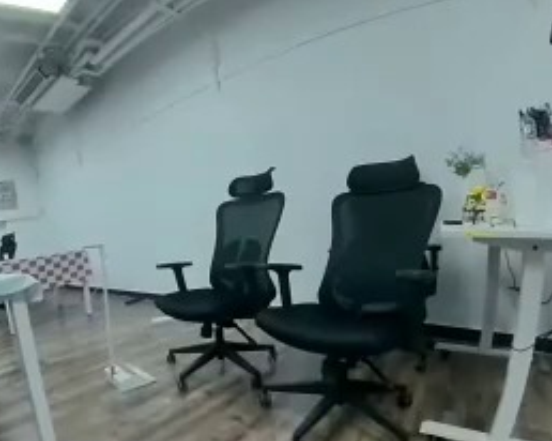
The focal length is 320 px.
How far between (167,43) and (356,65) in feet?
6.44

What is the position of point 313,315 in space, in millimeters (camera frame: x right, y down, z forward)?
(161, 365, 1323)

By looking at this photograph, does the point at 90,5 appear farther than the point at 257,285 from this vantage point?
Yes

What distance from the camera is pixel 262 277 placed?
69.02 inches

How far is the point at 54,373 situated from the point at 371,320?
179.9 cm

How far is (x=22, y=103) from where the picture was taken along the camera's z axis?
134.20 inches

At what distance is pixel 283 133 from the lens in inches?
109.46

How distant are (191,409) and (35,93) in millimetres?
4106

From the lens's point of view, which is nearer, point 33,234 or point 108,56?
point 108,56

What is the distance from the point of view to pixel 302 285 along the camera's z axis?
9.072 ft

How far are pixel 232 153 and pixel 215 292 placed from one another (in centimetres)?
152.8

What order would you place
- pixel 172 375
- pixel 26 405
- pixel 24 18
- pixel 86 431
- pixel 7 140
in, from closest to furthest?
pixel 86 431 → pixel 26 405 → pixel 172 375 → pixel 24 18 → pixel 7 140

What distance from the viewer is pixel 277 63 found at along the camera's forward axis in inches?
108.75

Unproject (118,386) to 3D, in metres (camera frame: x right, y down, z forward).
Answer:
(-0.769, 0.873, 1.412)

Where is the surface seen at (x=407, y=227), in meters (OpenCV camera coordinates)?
(0.564, 0.018, 1.511)

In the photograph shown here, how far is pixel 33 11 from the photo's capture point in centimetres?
263.3

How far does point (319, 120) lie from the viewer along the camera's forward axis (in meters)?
2.64

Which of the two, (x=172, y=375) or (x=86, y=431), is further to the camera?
(x=172, y=375)

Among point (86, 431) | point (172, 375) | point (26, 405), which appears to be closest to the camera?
point (86, 431)

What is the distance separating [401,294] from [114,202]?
3.56 metres

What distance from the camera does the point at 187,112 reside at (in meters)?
3.23

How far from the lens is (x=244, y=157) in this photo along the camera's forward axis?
2968mm

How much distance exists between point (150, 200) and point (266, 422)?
2887mm
